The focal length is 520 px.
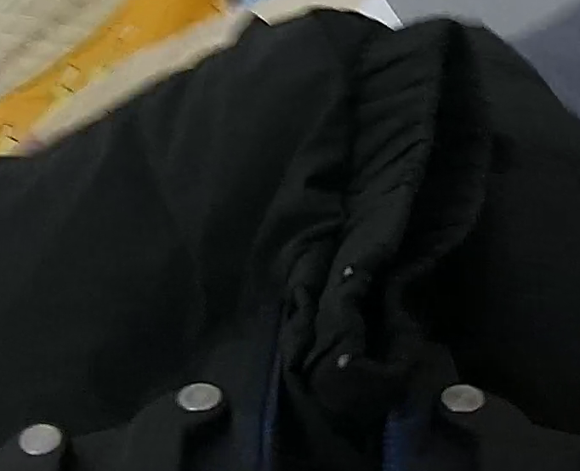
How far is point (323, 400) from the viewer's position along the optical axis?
0.286 feet

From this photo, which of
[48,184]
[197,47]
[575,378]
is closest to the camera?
[575,378]

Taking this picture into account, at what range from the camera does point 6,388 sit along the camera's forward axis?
15.0 centimetres

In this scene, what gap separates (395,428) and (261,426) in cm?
2.1

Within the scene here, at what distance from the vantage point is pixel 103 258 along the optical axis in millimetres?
148

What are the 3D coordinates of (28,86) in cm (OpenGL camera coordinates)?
(-48.5, 25.7, -84.9)

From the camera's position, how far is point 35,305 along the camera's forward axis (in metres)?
0.15

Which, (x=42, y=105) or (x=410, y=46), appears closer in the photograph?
(x=410, y=46)

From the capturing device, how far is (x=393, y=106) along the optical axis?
0.393 feet

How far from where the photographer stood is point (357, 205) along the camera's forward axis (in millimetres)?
114

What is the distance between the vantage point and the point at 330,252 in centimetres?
11.0

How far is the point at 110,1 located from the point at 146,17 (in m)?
0.25

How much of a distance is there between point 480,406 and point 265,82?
9.8 centimetres

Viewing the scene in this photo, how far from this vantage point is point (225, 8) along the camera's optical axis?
68.8 centimetres

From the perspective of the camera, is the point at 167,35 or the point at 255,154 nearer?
the point at 255,154

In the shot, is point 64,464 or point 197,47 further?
point 197,47

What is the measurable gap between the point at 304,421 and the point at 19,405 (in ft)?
0.35

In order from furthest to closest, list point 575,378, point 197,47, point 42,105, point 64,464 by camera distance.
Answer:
point 42,105
point 197,47
point 575,378
point 64,464

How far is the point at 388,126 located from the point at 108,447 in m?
0.09

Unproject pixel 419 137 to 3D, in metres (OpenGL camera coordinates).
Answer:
(0.029, 0.021, -0.112)

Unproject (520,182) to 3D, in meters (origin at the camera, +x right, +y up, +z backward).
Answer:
(0.066, 0.014, -0.140)

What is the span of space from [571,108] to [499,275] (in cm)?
18.0

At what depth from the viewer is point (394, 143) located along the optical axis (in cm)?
11.5
